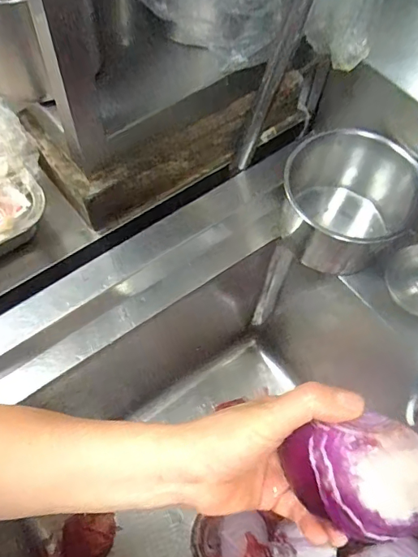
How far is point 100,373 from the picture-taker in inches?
18.65

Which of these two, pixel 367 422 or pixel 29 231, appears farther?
pixel 29 231

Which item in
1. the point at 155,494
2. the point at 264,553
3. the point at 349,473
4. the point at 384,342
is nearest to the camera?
the point at 349,473

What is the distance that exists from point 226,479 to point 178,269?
26.9 centimetres

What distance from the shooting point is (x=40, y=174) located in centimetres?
49.8

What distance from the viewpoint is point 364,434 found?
250 mm

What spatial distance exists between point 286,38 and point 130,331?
1.004 ft

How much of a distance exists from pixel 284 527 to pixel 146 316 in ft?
1.153

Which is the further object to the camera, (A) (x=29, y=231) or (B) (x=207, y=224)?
(B) (x=207, y=224)

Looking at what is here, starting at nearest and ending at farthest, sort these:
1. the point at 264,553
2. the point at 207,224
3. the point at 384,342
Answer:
the point at 207,224, the point at 264,553, the point at 384,342

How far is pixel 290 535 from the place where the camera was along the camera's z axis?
59.1 centimetres

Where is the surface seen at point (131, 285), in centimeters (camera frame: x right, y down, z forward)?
(-8.1, 1.0, 48.7)

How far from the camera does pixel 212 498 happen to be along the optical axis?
27.2cm

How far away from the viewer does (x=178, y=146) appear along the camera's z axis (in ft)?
1.718

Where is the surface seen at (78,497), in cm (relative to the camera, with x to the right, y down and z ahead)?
(-8.0, 13.5, 27.3)

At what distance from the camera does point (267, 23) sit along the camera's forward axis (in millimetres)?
482

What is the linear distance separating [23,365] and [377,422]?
330 mm

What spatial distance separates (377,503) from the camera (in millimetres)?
245

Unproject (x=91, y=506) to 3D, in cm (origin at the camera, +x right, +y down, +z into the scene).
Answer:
(-7.4, 14.3, 27.8)

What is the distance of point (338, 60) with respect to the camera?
494 millimetres

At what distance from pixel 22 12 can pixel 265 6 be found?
397mm

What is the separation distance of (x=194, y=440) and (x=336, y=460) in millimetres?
79
